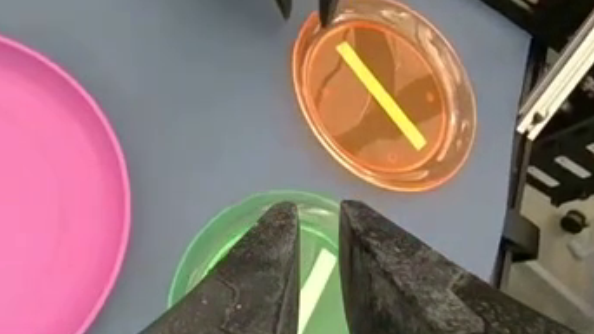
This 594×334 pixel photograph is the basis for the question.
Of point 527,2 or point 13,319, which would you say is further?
point 527,2

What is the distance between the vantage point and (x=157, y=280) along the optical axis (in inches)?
12.47

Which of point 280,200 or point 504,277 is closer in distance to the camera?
point 280,200

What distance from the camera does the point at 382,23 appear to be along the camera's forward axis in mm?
440

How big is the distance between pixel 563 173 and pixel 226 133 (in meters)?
0.47

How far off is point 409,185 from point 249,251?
0.33 meters

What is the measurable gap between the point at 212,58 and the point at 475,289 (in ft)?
1.06

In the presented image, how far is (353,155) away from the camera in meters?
0.40

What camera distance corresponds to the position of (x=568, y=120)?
599 millimetres

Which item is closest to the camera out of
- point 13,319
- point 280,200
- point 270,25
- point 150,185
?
point 13,319

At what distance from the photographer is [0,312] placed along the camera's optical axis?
0.901 ft

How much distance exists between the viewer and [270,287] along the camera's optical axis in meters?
0.07

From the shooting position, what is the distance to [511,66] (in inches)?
19.52

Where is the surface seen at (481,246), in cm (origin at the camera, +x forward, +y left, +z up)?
(42.1, -13.5, -5.7)

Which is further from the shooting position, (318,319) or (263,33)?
(263,33)

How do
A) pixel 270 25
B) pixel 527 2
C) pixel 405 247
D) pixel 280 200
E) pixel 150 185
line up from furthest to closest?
pixel 527 2, pixel 270 25, pixel 280 200, pixel 150 185, pixel 405 247

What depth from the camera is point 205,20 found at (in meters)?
0.38

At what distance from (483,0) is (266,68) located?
0.24m

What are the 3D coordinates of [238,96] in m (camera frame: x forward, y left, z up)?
(0.373, 0.039, 0.047)

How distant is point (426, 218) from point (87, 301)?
0.23m

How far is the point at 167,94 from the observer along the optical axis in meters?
0.35

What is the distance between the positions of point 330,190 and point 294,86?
3.01 inches

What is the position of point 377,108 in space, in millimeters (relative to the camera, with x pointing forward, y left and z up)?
(418, -59, 43)
